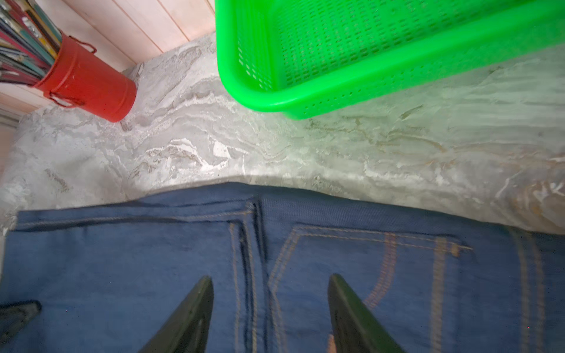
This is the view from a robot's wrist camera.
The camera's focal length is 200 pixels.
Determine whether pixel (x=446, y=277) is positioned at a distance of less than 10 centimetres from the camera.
No
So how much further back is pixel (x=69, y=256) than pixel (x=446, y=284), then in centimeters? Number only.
12.9
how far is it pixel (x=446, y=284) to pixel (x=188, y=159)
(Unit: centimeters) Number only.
32.1
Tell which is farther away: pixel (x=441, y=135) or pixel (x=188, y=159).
pixel (x=188, y=159)
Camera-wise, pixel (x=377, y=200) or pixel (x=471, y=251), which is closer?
pixel (x=471, y=251)
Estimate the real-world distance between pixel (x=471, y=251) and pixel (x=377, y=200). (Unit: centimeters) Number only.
7.4
